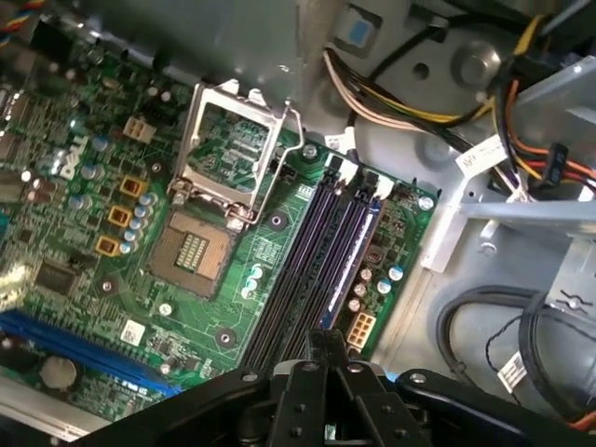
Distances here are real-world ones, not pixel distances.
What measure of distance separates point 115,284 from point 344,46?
193mm

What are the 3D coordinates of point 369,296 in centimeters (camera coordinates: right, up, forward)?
(4.1, -4.0, 21.2)

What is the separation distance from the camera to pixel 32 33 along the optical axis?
0.178m

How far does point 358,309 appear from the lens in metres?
0.206

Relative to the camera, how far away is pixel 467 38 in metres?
0.215

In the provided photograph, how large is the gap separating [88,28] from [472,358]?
0.300 m

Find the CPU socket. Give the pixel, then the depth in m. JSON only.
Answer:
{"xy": [233, 154], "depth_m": 0.209}

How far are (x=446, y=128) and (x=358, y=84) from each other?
5.6 cm

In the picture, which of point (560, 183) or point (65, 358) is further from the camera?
point (65, 358)

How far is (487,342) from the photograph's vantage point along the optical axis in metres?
0.209

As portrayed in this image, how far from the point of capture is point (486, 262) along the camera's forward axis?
0.226 meters

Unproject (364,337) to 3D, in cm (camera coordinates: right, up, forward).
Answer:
(3.7, -6.1, 20.4)

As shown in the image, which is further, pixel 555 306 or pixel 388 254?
pixel 388 254

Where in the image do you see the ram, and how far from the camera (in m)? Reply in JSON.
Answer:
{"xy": [358, 246], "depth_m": 0.183}

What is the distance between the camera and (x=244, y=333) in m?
0.215

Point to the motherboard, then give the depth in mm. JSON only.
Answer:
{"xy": [112, 186], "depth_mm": 210}

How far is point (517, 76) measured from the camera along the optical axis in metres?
0.158

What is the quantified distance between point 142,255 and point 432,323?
180mm

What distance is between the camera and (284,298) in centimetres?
20.8

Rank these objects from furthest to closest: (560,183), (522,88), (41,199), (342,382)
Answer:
(41,199) > (560,183) > (522,88) > (342,382)
